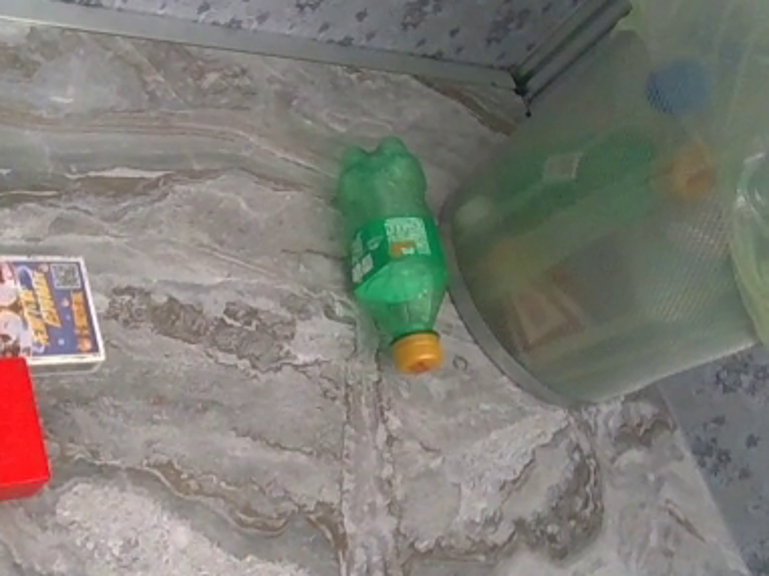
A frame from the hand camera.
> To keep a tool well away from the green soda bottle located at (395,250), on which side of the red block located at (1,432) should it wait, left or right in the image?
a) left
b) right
a
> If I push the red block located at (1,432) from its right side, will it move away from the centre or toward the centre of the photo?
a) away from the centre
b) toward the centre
a
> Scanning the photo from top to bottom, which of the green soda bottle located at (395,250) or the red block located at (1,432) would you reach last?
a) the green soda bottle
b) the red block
b
